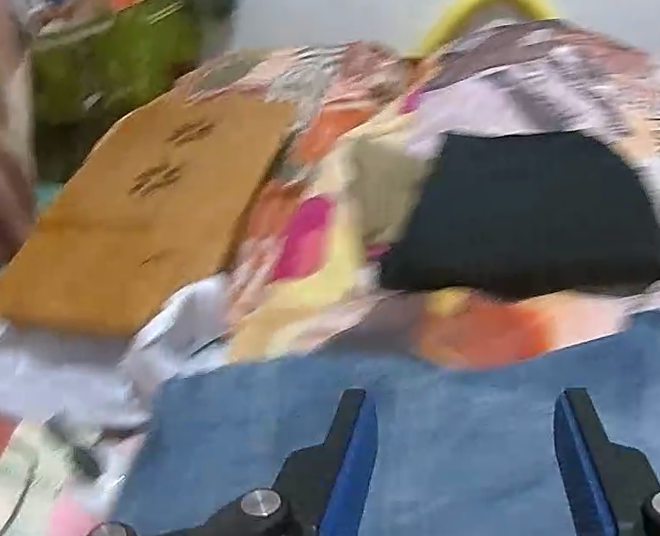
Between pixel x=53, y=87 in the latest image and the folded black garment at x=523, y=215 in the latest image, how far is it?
1.533m
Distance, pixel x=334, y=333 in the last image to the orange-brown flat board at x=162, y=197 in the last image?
0.418m
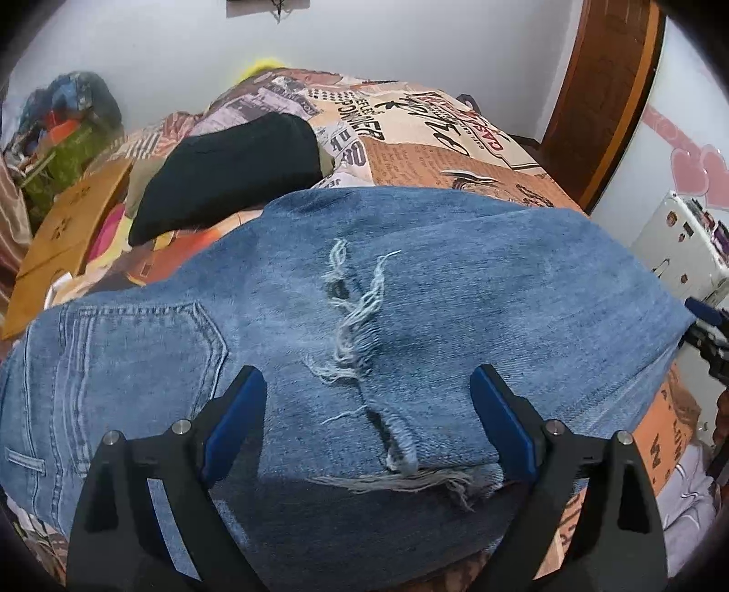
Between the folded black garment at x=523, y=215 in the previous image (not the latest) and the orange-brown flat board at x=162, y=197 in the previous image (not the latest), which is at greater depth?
the orange-brown flat board
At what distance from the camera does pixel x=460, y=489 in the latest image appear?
0.079m
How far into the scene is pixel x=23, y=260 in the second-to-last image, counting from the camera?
0.635m
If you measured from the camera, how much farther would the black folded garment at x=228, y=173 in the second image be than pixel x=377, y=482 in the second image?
0.196m
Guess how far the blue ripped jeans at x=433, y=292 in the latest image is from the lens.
0.131m
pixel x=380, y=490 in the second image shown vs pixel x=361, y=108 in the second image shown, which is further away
pixel x=361, y=108 in the second image shown
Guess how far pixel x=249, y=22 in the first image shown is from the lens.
1.669m
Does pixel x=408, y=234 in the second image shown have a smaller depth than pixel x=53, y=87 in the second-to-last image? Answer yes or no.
yes
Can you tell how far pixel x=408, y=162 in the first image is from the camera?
0.553m
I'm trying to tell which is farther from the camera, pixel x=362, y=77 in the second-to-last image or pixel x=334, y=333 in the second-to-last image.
pixel x=362, y=77 in the second-to-last image
